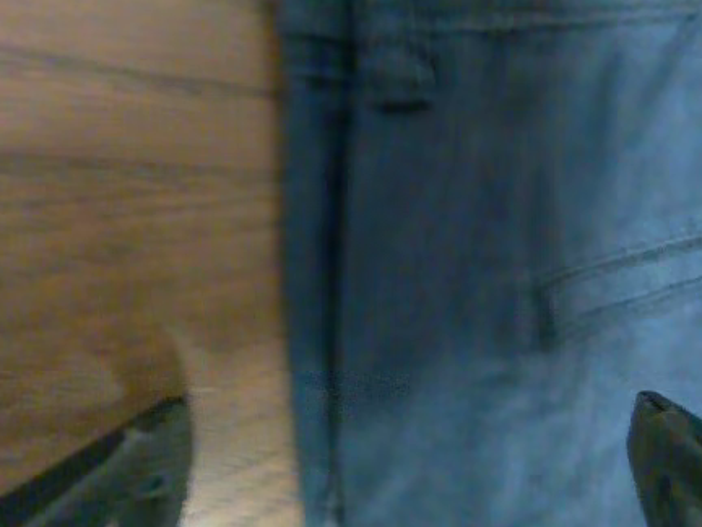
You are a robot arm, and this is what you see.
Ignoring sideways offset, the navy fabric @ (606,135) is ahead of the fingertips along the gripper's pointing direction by 7.5 cm.
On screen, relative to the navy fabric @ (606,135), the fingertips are lower.
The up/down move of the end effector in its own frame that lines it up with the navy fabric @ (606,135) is 3.8 cm up.
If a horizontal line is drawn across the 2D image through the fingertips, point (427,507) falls below it.
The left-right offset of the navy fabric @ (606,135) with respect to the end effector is 5.6 cm to the right.
